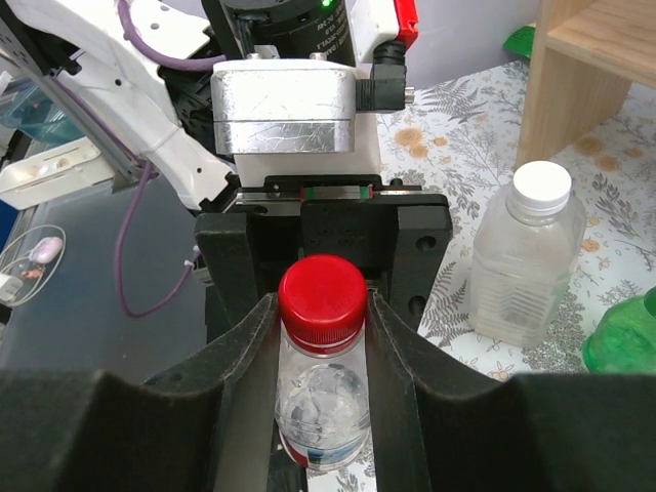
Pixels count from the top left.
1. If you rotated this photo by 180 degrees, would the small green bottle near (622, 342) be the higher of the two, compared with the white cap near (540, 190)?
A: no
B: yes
B
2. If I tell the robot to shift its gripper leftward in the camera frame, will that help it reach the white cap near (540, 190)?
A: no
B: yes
A
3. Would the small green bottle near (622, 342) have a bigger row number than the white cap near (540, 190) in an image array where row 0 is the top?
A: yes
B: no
A
